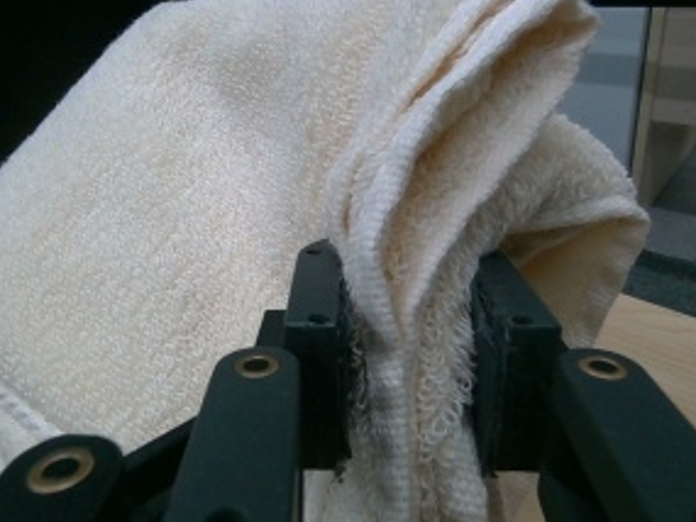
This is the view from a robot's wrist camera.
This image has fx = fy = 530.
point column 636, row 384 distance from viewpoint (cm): 7
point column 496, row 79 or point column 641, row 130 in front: point column 496, row 79
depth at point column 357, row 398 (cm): 9
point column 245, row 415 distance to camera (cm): 6
